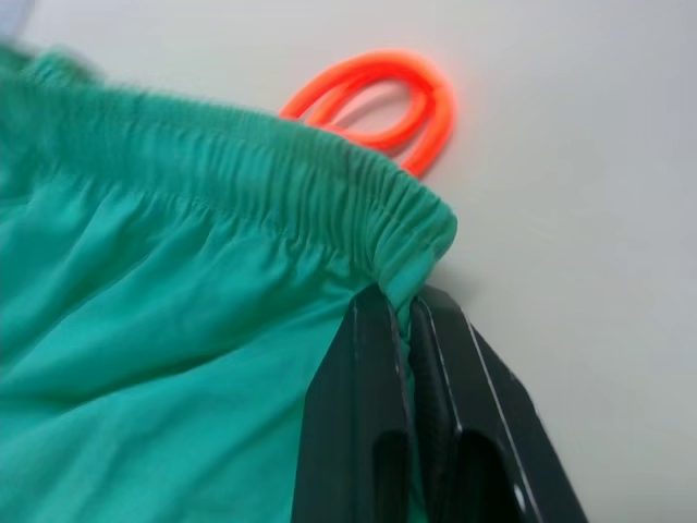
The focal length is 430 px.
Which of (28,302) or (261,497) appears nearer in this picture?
(261,497)

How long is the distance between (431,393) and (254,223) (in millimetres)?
55

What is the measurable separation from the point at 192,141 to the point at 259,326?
46 mm

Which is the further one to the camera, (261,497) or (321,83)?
(321,83)

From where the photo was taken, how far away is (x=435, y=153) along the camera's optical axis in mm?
102

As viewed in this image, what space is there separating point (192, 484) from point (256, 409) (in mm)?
19

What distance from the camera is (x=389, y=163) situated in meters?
0.084

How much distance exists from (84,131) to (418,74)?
0.281 feet

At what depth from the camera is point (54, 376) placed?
9.9 cm

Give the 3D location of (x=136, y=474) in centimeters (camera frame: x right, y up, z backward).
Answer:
(-4.5, -4.5, -8.9)

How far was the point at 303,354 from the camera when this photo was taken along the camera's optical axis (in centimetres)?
8.9

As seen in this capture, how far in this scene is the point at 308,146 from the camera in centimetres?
9.0

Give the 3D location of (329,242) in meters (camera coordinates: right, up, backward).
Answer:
(-0.004, 0.004, -0.093)

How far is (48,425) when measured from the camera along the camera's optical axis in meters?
0.097

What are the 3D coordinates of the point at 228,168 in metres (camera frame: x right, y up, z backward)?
(-0.027, 0.021, -0.097)

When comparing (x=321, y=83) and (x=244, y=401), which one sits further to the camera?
(x=321, y=83)

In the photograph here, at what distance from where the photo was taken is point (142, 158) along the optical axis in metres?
0.104

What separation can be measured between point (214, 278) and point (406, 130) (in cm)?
5.8

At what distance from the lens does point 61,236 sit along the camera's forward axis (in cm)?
11.0

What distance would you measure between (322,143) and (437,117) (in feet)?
0.104

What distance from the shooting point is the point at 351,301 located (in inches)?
3.04
